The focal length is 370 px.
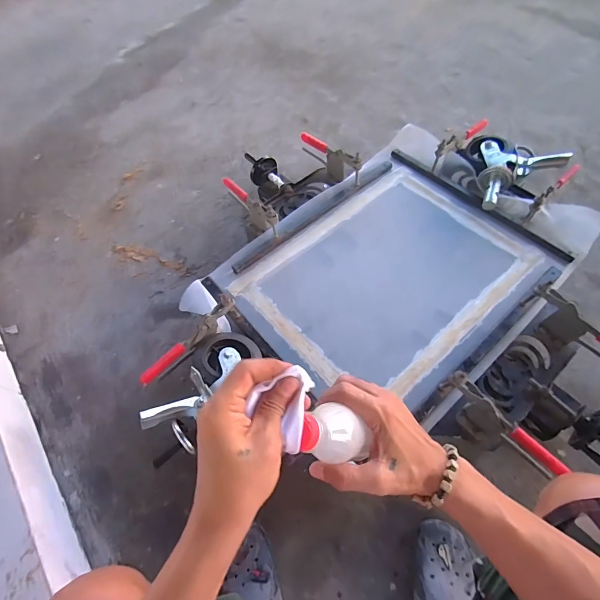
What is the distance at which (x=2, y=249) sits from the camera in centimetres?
119.5

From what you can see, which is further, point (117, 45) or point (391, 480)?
point (117, 45)

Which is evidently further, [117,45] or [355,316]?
[117,45]

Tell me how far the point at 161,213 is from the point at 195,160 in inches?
11.98

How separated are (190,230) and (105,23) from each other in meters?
1.671

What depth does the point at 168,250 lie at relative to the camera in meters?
1.135

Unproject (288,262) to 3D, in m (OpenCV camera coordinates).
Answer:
(-0.033, -0.104, 1.009)

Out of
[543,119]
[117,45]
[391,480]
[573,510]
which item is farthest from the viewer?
[117,45]

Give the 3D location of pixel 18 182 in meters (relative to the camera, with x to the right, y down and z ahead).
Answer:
(-1.042, -0.433, 1.347)

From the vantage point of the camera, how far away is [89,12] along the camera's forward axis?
2097mm

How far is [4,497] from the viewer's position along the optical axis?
2.181 feet

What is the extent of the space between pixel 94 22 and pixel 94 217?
1.549 metres

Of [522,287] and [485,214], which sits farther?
[485,214]

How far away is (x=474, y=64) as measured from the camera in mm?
1875

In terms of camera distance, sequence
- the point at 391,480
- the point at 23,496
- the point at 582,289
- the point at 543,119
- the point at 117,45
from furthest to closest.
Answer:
the point at 117,45 → the point at 543,119 → the point at 582,289 → the point at 23,496 → the point at 391,480

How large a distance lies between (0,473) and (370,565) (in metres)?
0.734

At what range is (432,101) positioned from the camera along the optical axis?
58.14 inches

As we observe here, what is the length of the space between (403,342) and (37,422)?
93.3 centimetres

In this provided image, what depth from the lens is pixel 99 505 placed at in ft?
2.592

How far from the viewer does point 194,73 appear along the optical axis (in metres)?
1.689

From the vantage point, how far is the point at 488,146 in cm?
109.4

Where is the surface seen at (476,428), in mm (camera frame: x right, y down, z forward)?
(367, 268, 762)

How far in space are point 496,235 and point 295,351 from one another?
651 mm
